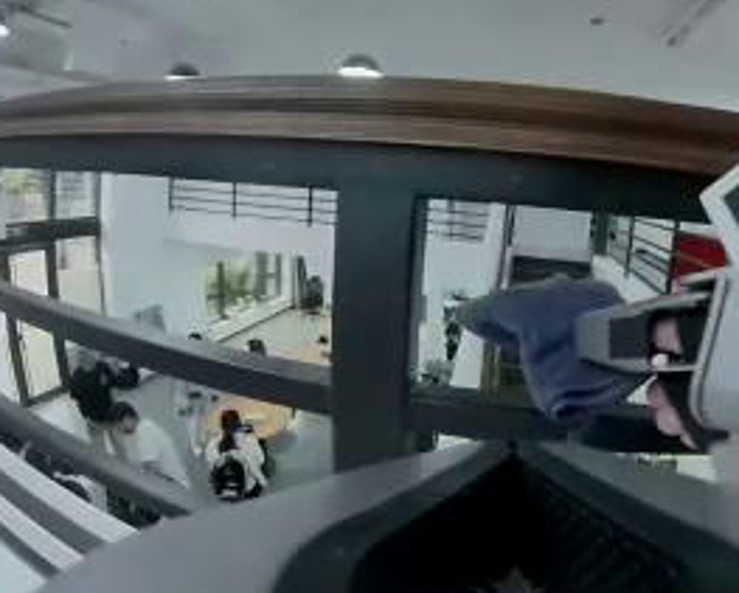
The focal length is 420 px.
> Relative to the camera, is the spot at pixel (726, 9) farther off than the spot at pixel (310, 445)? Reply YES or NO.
NO
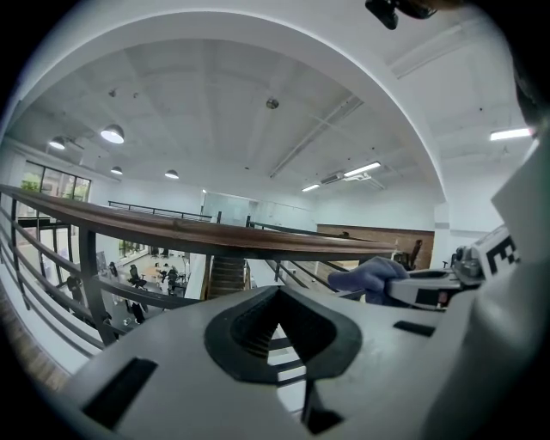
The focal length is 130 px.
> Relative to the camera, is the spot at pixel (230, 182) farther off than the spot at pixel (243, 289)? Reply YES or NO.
YES
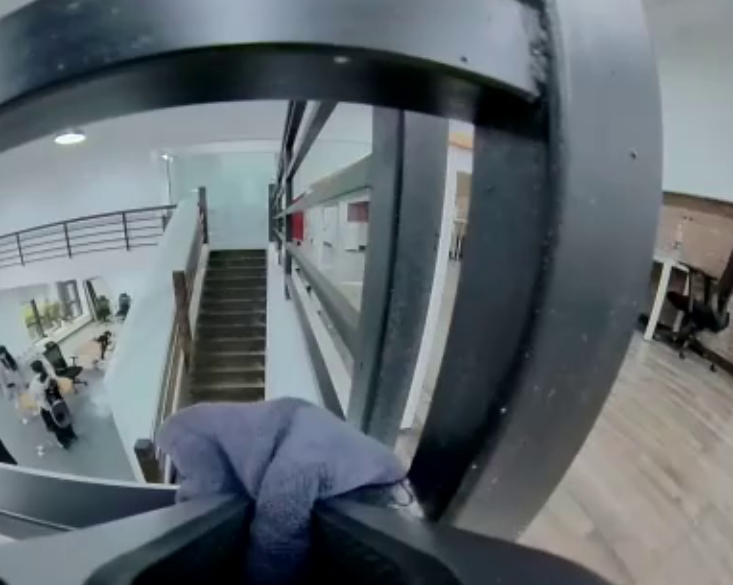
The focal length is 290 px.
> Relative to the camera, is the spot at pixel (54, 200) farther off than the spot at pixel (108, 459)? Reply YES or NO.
YES
